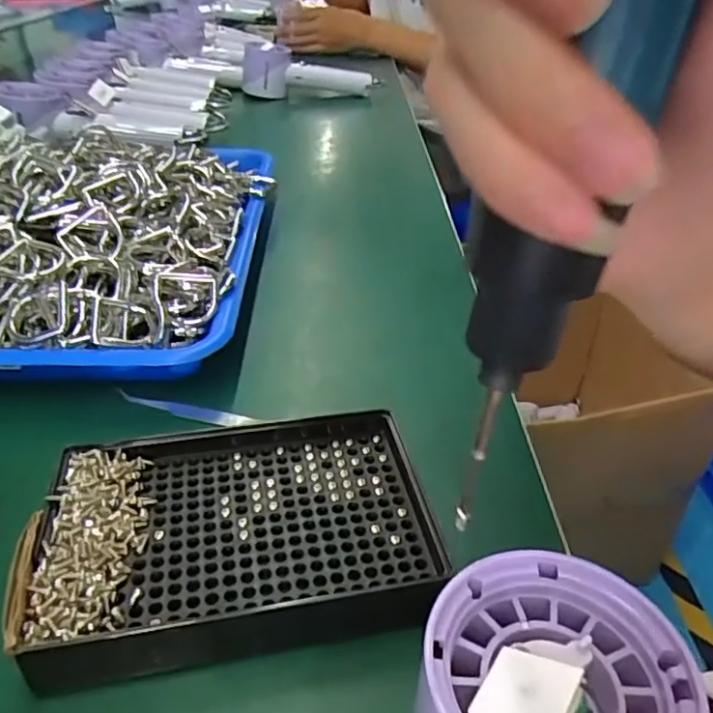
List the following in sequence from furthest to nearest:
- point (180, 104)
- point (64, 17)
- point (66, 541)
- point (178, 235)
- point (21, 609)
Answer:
point (64, 17) > point (180, 104) > point (178, 235) > point (66, 541) > point (21, 609)

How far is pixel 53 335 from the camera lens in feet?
0.982

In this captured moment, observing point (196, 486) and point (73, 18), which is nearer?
point (196, 486)

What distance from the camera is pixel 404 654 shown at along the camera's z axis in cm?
19.8

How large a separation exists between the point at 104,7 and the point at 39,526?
1.943m

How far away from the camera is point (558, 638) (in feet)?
0.527

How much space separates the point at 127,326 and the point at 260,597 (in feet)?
0.586

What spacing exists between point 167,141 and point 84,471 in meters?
0.453

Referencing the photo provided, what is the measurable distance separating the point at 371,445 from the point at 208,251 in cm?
17.5

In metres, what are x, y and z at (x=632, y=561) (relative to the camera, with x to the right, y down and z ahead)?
(0.485, 0.361, 1.100)

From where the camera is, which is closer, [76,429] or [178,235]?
[76,429]

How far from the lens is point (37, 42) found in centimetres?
168.2

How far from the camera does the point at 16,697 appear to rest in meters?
0.190

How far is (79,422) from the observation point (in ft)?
0.984

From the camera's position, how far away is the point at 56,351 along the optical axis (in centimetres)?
29.4

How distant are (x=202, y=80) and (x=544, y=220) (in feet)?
2.627

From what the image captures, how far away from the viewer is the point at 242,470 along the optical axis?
0.251 m

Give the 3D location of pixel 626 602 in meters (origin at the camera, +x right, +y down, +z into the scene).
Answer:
(0.069, 0.063, 0.159)

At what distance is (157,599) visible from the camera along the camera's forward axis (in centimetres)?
20.3

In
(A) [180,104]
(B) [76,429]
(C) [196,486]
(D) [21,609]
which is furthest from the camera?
(A) [180,104]

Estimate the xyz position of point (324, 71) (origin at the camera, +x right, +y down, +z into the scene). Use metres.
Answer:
(-0.043, -0.383, 0.838)

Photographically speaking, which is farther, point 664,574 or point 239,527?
point 664,574

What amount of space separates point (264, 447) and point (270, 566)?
0.059 meters
